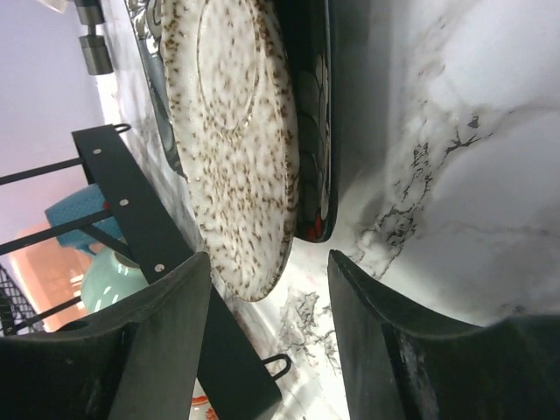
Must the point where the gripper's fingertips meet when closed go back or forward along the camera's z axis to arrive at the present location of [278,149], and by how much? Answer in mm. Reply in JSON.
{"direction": "back", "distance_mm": 24}

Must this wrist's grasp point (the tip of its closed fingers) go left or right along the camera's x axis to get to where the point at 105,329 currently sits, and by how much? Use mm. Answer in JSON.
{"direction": "left", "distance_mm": 30}

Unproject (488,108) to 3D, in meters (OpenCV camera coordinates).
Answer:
(0.058, -0.029, 0.095)

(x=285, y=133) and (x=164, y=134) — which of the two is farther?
(x=164, y=134)

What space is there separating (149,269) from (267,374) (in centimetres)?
14.1

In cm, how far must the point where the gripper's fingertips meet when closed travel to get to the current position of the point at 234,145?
5.7

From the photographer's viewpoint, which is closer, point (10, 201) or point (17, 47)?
point (17, 47)

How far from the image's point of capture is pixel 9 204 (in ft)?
2.24

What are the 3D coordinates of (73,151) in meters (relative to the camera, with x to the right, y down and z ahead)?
(-0.410, -0.118, 0.669)

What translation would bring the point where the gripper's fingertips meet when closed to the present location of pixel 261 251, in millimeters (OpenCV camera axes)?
(-4, -1, 12)

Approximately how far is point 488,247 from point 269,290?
8.9 cm

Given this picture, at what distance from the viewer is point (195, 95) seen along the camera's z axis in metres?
0.19

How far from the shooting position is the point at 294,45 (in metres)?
0.13

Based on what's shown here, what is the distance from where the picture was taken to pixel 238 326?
29.5 centimetres

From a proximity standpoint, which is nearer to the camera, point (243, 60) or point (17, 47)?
point (243, 60)

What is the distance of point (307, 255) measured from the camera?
0.20 m

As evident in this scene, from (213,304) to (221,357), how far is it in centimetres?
4.7

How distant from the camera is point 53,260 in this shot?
1.911ft

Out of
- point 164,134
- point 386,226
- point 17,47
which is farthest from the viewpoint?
point 17,47

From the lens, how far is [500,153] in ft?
0.32

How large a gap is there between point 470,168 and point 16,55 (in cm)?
61.8

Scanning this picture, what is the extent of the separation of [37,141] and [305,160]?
65.7 centimetres

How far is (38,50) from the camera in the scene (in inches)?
19.46

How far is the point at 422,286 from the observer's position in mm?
138

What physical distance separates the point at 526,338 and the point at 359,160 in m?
0.12

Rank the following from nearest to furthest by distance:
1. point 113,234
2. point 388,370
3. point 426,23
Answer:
point 388,370 < point 426,23 < point 113,234

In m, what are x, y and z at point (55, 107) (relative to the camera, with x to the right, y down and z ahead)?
(-0.385, -0.178, 0.576)
